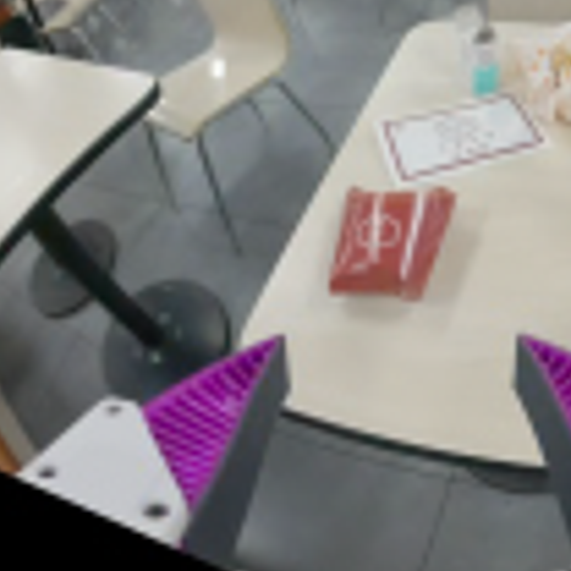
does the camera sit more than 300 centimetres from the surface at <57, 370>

No.

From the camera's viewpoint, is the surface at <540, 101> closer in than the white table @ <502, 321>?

No.

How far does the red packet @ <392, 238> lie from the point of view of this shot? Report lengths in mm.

Close to 373 millimetres.

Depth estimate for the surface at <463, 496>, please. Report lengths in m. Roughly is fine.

The camera is 1.00 metres from the surface at <463, 496>.

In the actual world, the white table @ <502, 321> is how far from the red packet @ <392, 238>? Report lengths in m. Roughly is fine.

About 0.11 metres, straight-line.

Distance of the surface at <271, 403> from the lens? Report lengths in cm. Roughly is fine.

Roughly 13 centimetres from the viewpoint.

